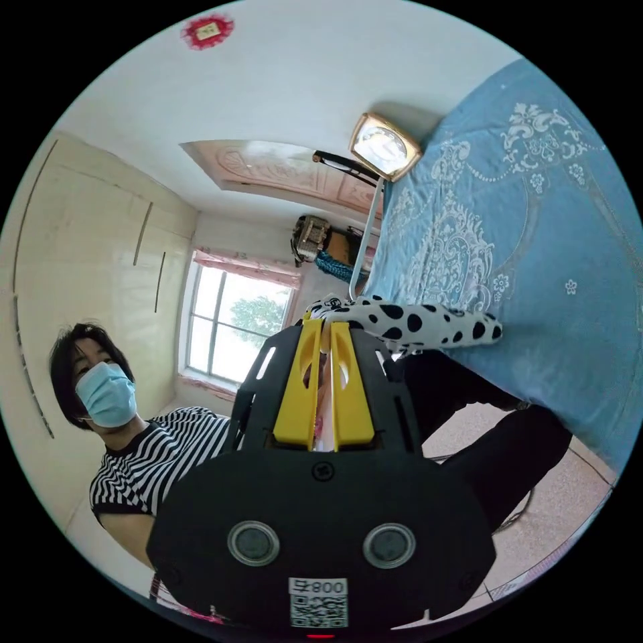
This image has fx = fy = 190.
Operator: depth from camera for pixel <179, 286>
Answer in centimeters. Use a full sentence.
Robot: Looking through the camera, pixel <179, 286> is about 346 cm away.
Operator: Camera distance of pixel <191, 254> in centimeters? Use a full sentence.
Robot: Looking through the camera, pixel <191, 254> is about 336 cm away.
Operator: If you measured straight from pixel <439, 290> to pixel <325, 278> with a ruler, what would you get in centimeters? Use a full sentence.
Robot: Pixel <439, 290> and pixel <325, 278> are 328 cm apart.
Operator: Does the gap between the lens and pixel <439, 290> exceed 80 cm? Return a boolean.
Robot: False
Operator: Pixel <325, 278> and pixel <352, 205>: which one is nearer to the camera? Use a full sentence.
Robot: Of pixel <325, 278> and pixel <352, 205>, the shallower in depth is pixel <352, 205>.
Operator: Looking at this photo, what's the depth of pixel <214, 380> in centimeters? Use a full sentence.
Robot: Measured from the camera, pixel <214, 380> is 415 cm away.
Operator: Calculate the distance from pixel <179, 286> to pixel <214, 380>. Answer in centimeters. Use a full sentence.
Robot: As the crow flies, pixel <179, 286> to pixel <214, 380> is 244 cm.
Operator: please estimate depth for pixel <207, 383>
Answer in centimeters. Use a full sentence.
Robot: The range from the camera to pixel <207, 383> is 393 cm.
